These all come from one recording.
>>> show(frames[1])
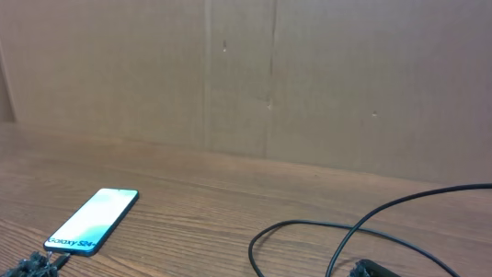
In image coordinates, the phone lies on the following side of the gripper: left.
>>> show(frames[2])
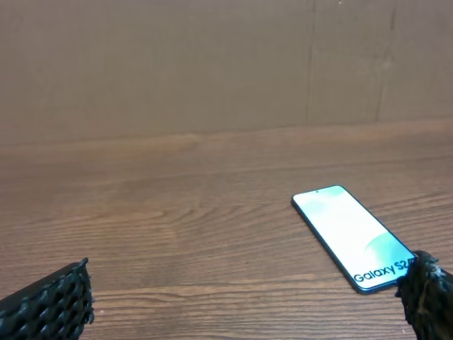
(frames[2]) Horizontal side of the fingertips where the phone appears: right
